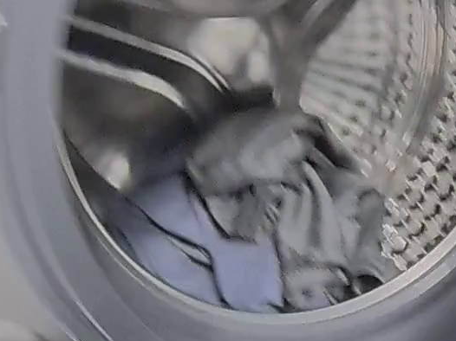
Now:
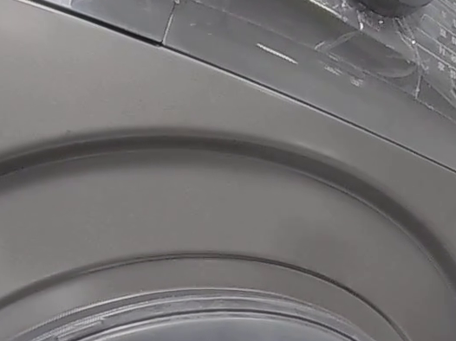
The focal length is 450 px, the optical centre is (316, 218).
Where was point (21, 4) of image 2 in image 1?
out of view
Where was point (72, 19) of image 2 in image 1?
out of view
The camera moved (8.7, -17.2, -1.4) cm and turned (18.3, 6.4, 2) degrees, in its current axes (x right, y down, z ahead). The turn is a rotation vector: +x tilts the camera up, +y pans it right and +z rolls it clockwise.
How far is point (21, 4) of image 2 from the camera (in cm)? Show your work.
In image 1: out of view, so can't triangulate
Estimated depth ≈ 12.9 cm
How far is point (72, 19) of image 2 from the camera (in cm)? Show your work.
In image 1: out of view, so can't triangulate
Estimated depth ≈ 13.8 cm
